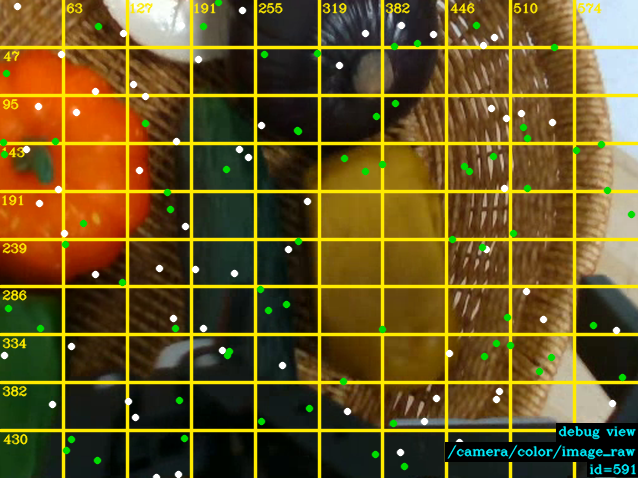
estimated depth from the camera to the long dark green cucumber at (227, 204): 27.0 centimetres
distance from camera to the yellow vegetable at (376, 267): 27.0 centimetres
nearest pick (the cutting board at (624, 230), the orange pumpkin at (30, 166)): the orange pumpkin
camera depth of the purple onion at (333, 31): 25.6 centimetres
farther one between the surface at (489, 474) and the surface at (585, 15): the surface at (585, 15)
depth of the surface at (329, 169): 28.4 centimetres
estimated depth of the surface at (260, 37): 26.1 centimetres
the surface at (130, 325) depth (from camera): 29.9 centimetres
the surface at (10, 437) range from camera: 22.7 centimetres
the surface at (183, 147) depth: 29.8 centimetres
